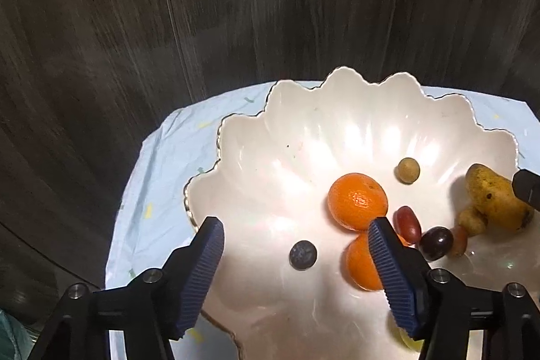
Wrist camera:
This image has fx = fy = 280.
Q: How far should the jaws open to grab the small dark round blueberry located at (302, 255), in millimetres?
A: 21 mm
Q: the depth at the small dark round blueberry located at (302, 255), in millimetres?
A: 191 mm
